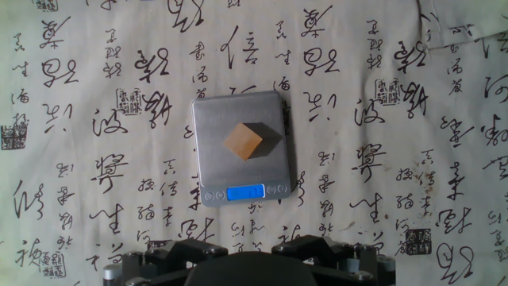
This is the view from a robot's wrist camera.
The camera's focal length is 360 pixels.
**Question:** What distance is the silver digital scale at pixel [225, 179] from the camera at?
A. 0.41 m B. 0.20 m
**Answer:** A

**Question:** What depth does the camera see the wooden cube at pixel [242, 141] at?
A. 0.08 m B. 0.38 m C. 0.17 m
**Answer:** B

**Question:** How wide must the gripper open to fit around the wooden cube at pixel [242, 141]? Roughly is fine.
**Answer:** 0.03 m

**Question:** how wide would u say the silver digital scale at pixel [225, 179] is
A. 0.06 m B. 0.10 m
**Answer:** B

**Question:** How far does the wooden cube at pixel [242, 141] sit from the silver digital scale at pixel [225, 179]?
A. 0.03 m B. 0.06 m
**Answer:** B

